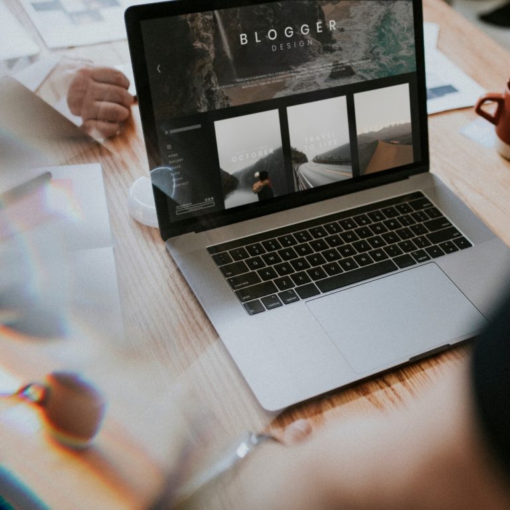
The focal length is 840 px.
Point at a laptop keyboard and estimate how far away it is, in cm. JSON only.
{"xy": [335, 251], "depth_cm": 92.2}
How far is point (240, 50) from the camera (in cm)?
91.7
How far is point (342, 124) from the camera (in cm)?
96.5
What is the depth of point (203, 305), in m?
0.869
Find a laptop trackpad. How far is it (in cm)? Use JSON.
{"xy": [396, 317], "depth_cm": 86.2}
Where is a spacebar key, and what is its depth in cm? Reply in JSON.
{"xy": [356, 275], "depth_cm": 89.9}
